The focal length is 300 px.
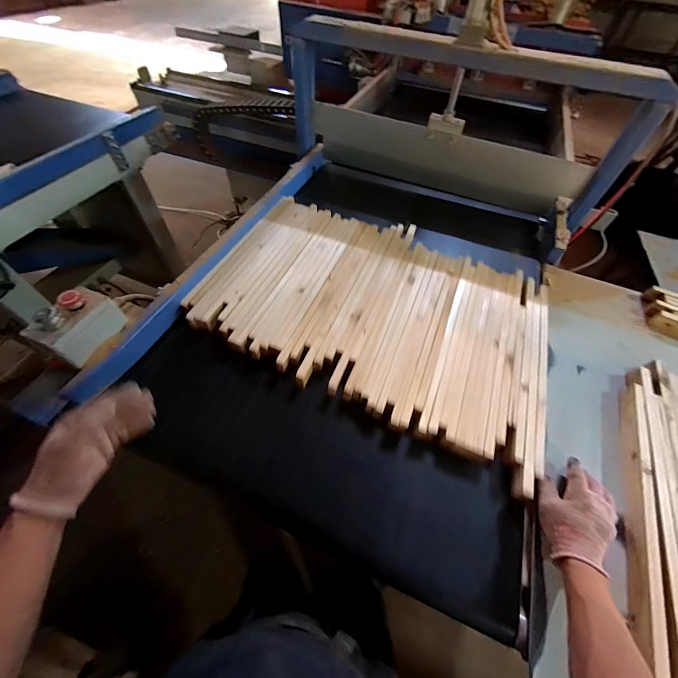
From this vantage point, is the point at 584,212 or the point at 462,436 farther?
the point at 584,212

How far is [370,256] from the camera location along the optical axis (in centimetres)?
81.2

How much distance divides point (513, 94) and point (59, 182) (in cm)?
200.6

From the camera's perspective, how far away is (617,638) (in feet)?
1.084

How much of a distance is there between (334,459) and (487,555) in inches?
11.44

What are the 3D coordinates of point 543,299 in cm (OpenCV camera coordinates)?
(50.5, -9.9, 75.0)

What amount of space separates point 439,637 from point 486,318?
1.285 metres

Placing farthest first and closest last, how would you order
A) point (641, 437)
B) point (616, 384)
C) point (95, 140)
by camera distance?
point (95, 140)
point (616, 384)
point (641, 437)

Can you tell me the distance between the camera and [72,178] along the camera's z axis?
3.455 feet

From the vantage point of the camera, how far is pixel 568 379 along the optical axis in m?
0.652

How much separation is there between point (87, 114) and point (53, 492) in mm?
2237

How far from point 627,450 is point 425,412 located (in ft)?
1.225

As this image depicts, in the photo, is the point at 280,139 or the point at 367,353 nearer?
the point at 367,353

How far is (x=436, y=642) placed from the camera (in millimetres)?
1168

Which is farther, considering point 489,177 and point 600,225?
point 489,177

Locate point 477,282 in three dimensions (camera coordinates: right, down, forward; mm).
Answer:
(352, -144, 771)

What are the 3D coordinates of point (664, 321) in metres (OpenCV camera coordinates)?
(0.779, -0.041, 0.725)

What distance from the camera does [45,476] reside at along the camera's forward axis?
0.367 m

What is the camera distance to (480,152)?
41.40 inches

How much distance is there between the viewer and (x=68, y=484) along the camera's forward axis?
0.377 metres

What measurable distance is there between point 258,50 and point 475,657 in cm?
348.9

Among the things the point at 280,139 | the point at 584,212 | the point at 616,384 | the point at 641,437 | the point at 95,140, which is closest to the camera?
the point at 641,437

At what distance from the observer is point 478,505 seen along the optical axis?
528mm
